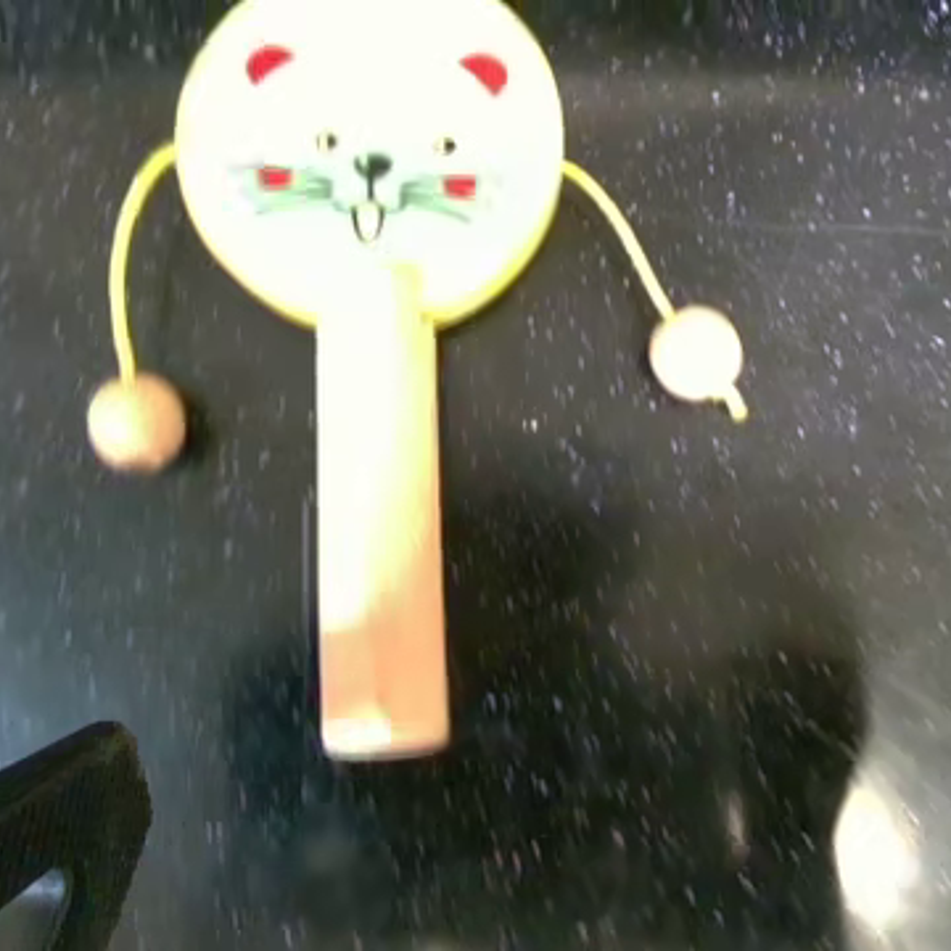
If the robot kept only the left half of the image, would the bead seen at x=138, y=421 still be visible?
Answer:
Yes
Project the centers of the bead seen at x=138, y=421 and the rattle seen at x=376, y=371 onto the image's horizontal axis. Which end of the resulting interval, left or right, comes from the rattle seen at x=376, y=371?
Answer:
Right
